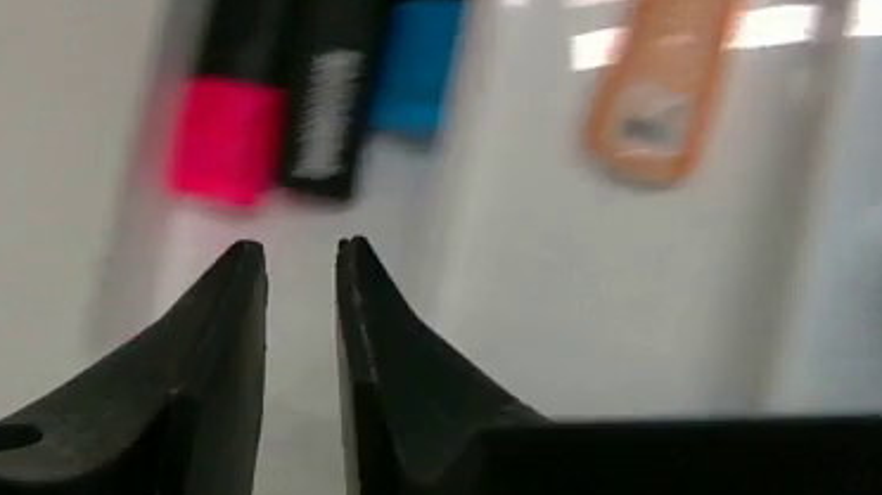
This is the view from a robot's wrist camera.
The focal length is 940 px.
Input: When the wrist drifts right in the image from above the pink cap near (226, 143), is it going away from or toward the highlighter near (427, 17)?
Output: Toward
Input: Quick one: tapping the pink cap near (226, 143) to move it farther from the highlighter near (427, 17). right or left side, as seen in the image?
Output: Right
